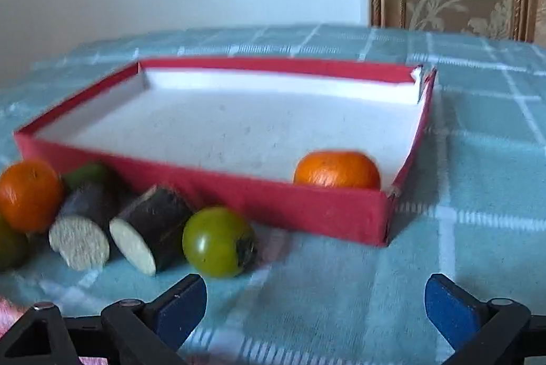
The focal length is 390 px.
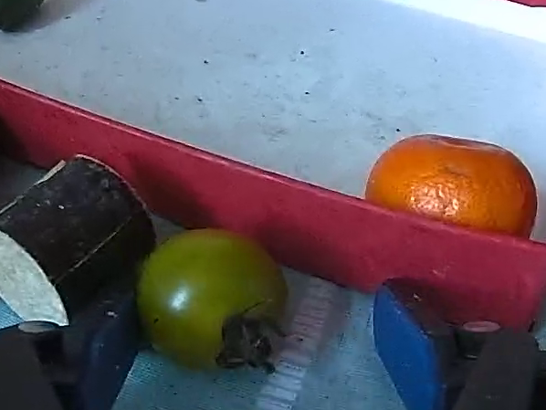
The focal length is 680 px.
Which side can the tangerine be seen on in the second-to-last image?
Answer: left
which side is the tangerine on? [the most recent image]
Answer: right
